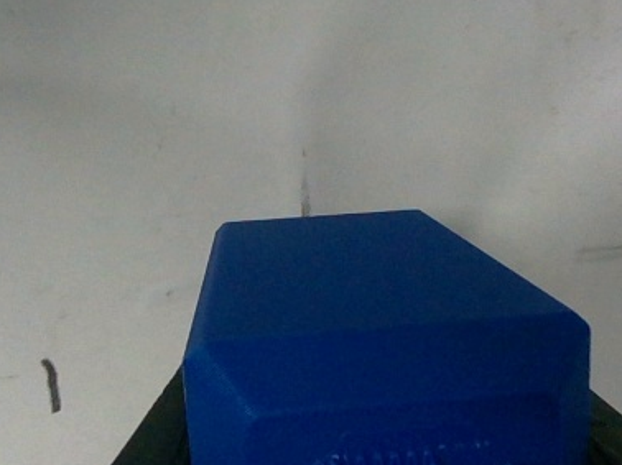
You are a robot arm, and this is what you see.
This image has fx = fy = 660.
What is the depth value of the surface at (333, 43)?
Approximately 0.174 m.

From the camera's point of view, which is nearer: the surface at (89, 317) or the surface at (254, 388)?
The surface at (254, 388) is closest.

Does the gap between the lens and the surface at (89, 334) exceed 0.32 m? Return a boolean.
False

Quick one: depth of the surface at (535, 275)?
Depth: 0.194 m.

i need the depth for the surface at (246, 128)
I'd say 0.174 m.

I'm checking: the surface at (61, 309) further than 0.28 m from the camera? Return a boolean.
False

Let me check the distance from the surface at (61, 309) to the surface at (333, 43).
Somewhere around 0.102 m.

